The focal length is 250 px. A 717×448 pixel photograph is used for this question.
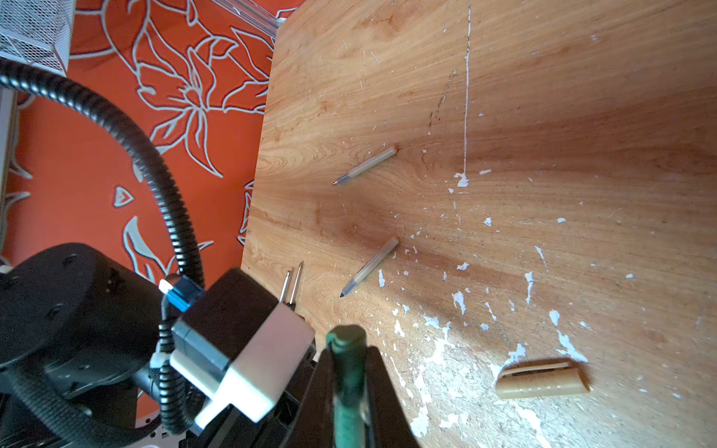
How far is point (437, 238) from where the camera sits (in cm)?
25.9

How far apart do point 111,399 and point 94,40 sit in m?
0.644

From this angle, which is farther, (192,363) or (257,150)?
(257,150)

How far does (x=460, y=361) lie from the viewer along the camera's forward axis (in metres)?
0.228

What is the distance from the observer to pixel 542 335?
187mm

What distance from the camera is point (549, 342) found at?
184 mm

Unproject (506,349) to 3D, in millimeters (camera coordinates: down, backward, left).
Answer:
(101, -203, -126)

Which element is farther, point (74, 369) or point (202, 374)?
point (74, 369)

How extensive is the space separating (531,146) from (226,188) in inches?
26.43

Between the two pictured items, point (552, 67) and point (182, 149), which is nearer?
point (552, 67)

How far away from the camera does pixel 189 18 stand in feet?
1.913

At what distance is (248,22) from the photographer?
0.660m

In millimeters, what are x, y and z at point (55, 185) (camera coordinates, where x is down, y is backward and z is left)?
(-56, -477, 563)

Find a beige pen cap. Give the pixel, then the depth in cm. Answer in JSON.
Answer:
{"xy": [543, 378], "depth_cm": 17.7}

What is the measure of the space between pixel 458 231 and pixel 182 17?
737mm

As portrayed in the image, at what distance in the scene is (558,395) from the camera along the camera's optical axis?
176 mm

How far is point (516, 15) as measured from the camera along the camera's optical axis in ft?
0.739

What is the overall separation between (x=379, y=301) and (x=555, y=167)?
21.3cm
